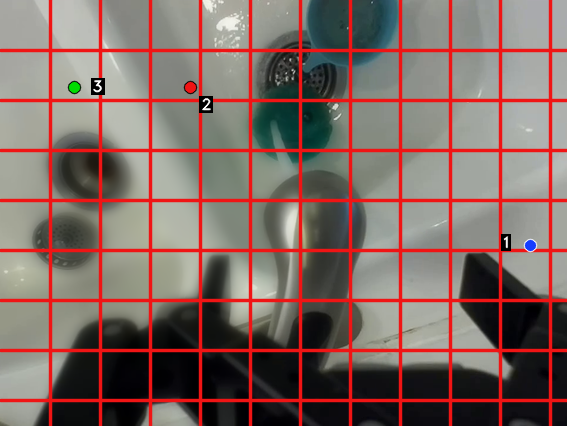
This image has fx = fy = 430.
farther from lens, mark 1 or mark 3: Mark 3
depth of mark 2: 0.502 meters
